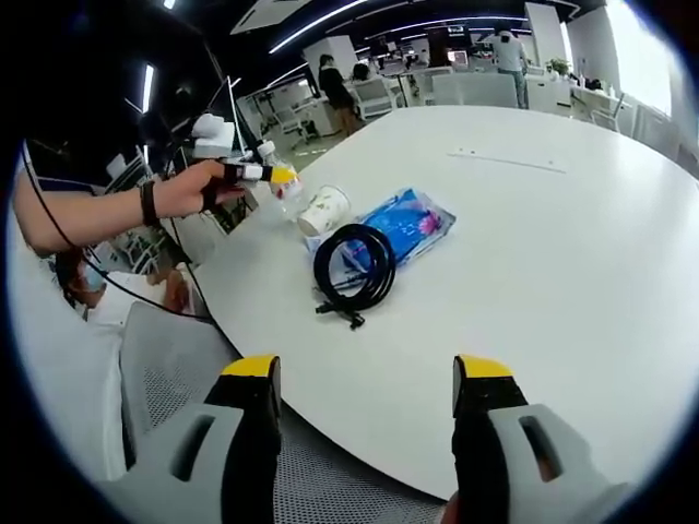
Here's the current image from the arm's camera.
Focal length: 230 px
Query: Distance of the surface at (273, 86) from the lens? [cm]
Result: about 417.0 cm
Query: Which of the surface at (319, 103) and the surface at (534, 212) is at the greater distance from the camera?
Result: the surface at (319, 103)
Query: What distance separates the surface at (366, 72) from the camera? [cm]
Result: about 217.8 cm
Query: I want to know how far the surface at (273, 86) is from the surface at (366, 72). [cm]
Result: about 344.9 cm
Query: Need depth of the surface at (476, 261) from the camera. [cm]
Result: about 27.1 cm
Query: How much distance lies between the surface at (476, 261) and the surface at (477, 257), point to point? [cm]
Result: about 0.8 cm
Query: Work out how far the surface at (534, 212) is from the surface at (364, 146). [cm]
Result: about 56.8 cm
